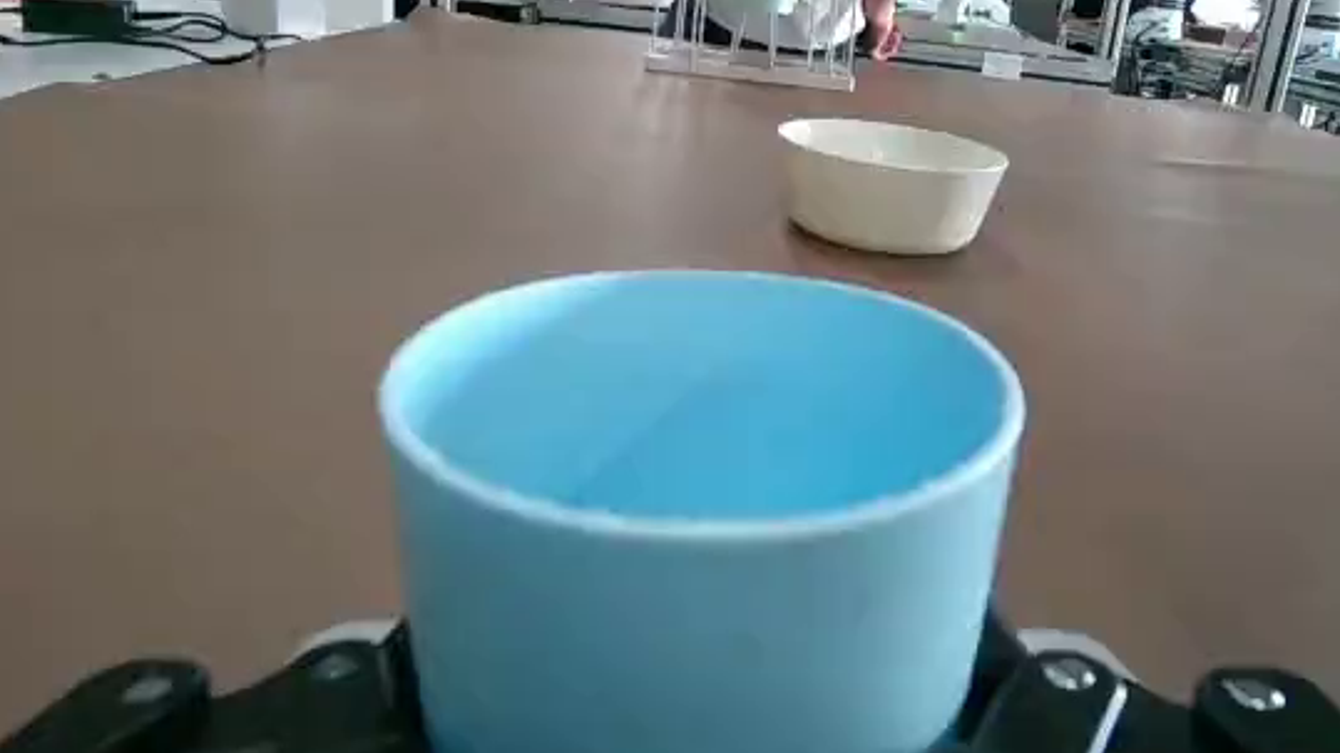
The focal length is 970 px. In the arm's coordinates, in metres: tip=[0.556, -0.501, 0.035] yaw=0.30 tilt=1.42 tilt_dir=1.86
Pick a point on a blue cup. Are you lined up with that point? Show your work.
Blue cup: at (704, 498)
Where the gripper would land, going straight down: (702, 750)
Gap right in the image ≈ -0.003 m
Gap up in the image ≈ -0.012 m (measured parallel to the ground, though from here the point appears above the landing spot)
Image right, in the arm's axes = (cos(yaw), sin(yaw)) = (cos(0.30), sin(0.30)) = (0.955, 0.296)
Image up, in the arm's axes = (-sin(yaw), cos(yaw)) = (-0.296, 0.955)
Move = gap right × image right + gap up × image up = -0.003 × (0.955, 0.296) + (-0.012) × (-0.296, 0.955) = (0.001, -0.012) m
New position = tip + move = (0.556, -0.501) + (0.001, -0.012) = (0.557, -0.513) m
Distance to move = √(0.001² + (-0.012)²) = 0.012 m
Lined up (within 0.02 m)? 0.012 < 0.02, so yes
